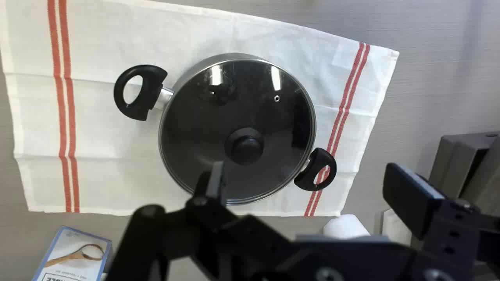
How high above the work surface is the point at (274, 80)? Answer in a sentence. The point at (274, 80) is 102 mm above the work surface.
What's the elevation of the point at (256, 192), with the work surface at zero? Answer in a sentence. Relative to the work surface, the height of the point at (256, 192) is 103 mm.
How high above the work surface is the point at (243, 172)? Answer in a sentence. Measured up from the work surface, the point at (243, 172) is at 105 mm.
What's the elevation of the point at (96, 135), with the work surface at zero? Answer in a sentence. Relative to the work surface, the height of the point at (96, 135) is 0 mm.
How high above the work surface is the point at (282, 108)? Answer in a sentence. Relative to the work surface, the height of the point at (282, 108) is 105 mm.
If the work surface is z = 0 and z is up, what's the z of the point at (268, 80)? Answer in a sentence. The point at (268, 80) is 101 mm above the work surface.
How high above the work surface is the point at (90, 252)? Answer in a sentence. The point at (90, 252) is 43 mm above the work surface.
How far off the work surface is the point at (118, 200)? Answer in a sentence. The point at (118, 200) is 0 mm above the work surface.
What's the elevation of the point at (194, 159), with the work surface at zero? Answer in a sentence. The point at (194, 159) is 105 mm above the work surface.
